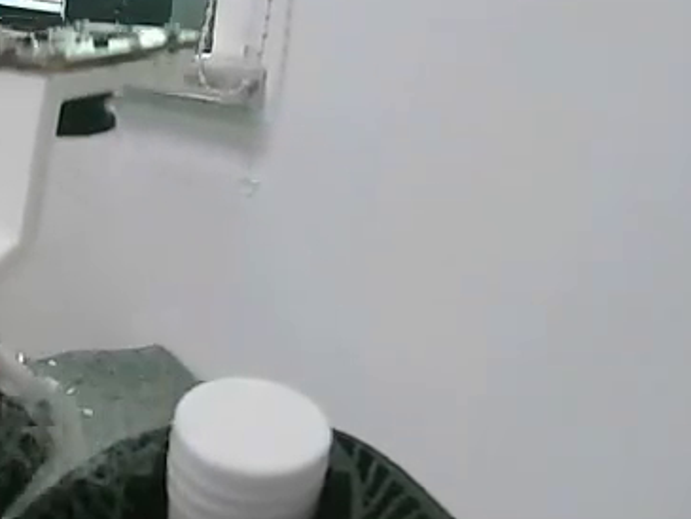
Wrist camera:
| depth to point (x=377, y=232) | 0.618m |
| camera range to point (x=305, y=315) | 0.672m |
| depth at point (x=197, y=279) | 0.757m |
